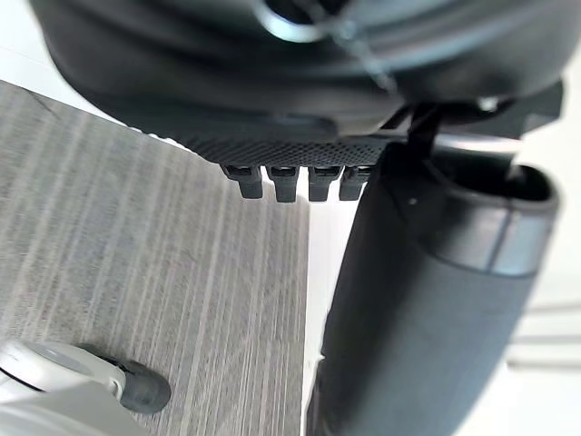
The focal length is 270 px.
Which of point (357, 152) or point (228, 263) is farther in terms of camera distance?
point (228, 263)

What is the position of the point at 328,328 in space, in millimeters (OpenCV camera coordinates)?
(7, 26, 72)

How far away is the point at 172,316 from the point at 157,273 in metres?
0.096

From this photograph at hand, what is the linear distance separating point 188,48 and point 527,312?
0.449 meters

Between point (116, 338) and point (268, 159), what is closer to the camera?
point (268, 159)

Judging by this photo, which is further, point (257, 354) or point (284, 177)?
point (257, 354)

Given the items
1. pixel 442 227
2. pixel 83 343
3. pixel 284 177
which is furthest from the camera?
pixel 83 343

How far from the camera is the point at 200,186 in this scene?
67.7cm

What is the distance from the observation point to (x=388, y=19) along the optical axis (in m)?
0.038

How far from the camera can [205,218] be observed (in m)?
0.664

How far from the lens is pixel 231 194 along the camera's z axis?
0.721 meters

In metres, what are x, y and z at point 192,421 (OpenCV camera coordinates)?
(-0.217, 0.379, 0.537)

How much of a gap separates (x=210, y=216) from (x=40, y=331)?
370mm

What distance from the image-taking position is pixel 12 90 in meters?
0.505

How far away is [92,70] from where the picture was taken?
1.78 inches

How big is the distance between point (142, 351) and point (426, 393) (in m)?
0.603

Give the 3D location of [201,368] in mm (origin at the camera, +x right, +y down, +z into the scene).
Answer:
(-210, 289, 574)

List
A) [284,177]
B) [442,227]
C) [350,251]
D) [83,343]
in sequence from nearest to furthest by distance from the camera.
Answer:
[442,227], [350,251], [284,177], [83,343]

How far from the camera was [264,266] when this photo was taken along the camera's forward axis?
0.719 m

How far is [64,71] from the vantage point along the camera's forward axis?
4.7 centimetres

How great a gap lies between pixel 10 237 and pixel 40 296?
0.113 metres

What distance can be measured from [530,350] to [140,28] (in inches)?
18.11

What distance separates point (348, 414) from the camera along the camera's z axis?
0.066m
